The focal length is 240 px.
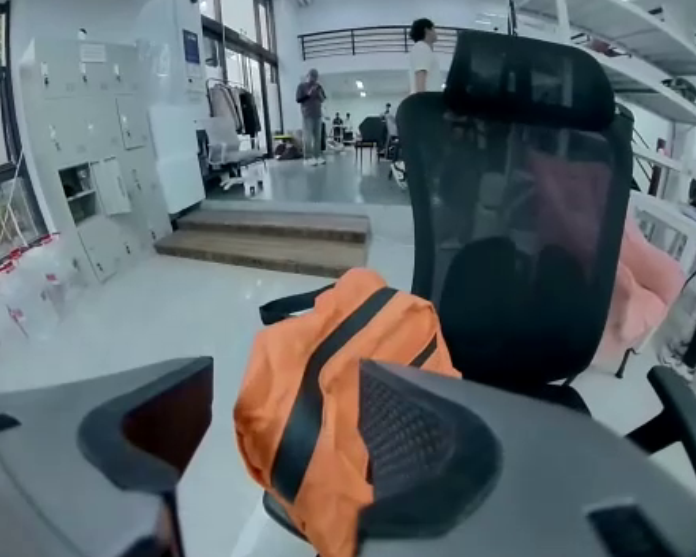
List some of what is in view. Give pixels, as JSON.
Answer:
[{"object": "bag", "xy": [320, 383]}, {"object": "pink cloth", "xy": [643, 288]}]

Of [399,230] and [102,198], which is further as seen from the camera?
[399,230]

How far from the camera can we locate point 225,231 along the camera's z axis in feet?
6.009

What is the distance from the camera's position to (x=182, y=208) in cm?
186.4

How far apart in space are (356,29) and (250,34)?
9.441 ft

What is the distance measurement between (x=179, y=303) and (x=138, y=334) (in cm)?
31.8

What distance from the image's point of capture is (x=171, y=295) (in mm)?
1278

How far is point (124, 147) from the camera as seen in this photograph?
1116mm

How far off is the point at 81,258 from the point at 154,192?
2.750 feet

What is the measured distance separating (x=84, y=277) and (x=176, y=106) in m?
1.731

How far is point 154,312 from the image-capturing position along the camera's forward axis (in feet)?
3.728

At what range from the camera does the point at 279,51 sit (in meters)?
4.173

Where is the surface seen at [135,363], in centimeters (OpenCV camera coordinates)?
(-99.5, 46.1, 85.5)

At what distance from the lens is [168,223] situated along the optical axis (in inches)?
69.63

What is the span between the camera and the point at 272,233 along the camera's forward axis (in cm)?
180.9

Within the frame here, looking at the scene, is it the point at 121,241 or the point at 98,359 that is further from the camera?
the point at 121,241

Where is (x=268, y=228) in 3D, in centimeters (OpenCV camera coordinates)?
(-62.8, -39.4, 179.5)

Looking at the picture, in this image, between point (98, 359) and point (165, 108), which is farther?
point (165, 108)
